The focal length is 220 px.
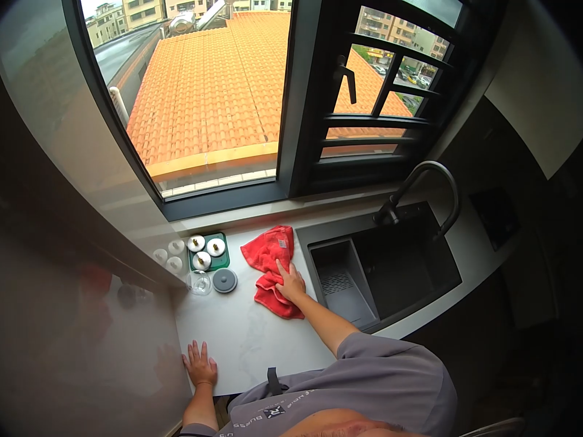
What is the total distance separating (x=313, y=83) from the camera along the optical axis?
44.3 cm

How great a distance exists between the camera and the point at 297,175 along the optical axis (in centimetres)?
74.5

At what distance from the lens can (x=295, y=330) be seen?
2.244 ft

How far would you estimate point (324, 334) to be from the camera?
1.609 feet

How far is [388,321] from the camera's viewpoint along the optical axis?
0.742m

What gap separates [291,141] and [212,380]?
79.9 centimetres

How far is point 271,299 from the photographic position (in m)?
0.712

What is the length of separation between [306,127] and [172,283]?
614mm

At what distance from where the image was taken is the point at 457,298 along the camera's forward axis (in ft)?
5.308

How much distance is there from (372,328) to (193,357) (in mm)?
657

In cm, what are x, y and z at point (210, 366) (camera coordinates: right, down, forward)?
(-25.6, 47.8, 57.0)

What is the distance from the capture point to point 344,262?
3.395 ft

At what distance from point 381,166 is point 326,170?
28.2 centimetres

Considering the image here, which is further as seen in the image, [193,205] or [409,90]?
[193,205]

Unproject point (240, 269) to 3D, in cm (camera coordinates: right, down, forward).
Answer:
(-18.2, 18.2, 76.9)

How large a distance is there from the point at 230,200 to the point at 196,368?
2.069 feet

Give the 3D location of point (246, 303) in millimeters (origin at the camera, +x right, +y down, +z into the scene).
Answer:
(-150, 291, 715)

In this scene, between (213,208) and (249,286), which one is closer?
(249,286)

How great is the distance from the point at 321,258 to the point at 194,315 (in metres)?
0.649

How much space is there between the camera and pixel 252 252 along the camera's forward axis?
79.5 centimetres
